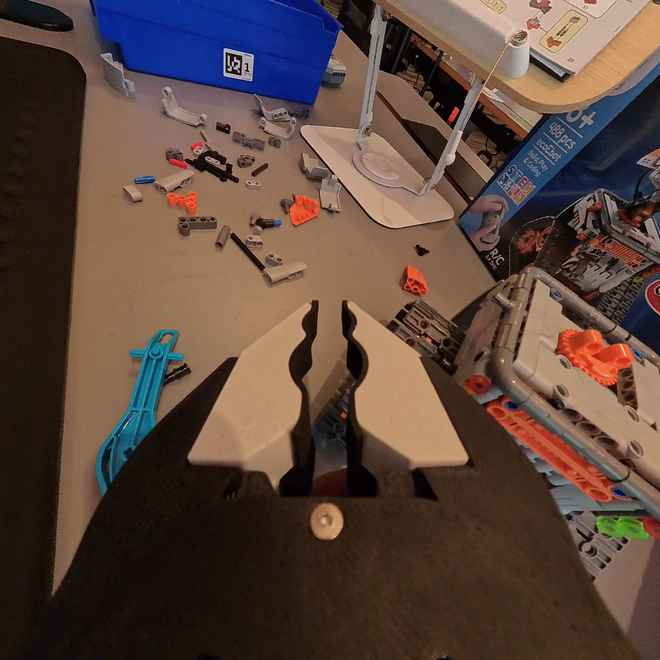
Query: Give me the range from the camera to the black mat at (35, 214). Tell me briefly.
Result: 0.184 m or so.
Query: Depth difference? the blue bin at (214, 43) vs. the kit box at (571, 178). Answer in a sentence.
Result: It's 0.069 m farther away.
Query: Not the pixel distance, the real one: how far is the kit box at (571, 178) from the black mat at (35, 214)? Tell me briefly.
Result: Around 0.457 m.
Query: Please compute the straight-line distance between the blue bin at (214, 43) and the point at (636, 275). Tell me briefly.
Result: approx 0.531 m
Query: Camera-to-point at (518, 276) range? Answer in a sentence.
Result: That's 0.154 m.
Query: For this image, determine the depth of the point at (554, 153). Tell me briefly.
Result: Estimated at 0.293 m.
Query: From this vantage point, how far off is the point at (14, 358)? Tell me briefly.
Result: Maybe 0.139 m.
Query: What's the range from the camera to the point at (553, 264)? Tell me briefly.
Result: Estimated at 0.296 m.
